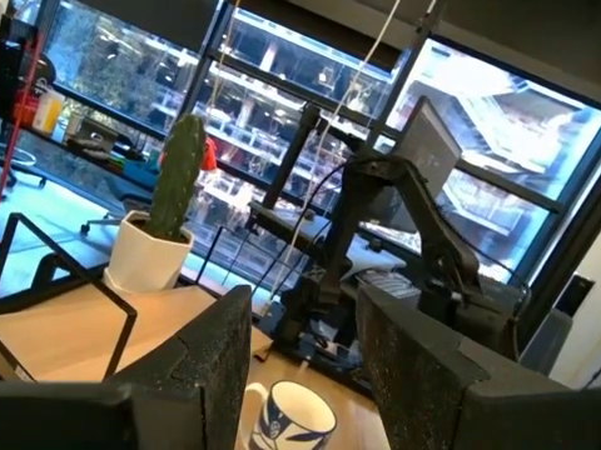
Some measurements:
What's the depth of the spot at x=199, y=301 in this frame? Approx. 0.745m
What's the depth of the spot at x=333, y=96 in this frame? Approx. 3.515m
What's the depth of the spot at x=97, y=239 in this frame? Approx. 2.813m
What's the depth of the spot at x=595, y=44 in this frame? Approx. 3.290m
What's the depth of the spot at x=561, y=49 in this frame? Approx. 3.313m
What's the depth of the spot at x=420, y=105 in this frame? Approx. 1.123m
